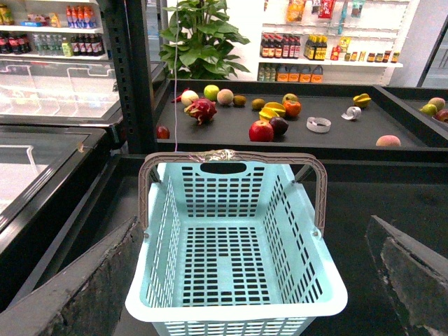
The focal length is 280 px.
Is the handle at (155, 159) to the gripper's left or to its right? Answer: Left, as far as I can tell.
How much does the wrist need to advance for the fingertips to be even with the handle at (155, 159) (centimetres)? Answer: Approximately 30.3 cm.
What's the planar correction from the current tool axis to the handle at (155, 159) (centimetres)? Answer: The gripper should go 11.5 cm to the left and 13.1 cm down.
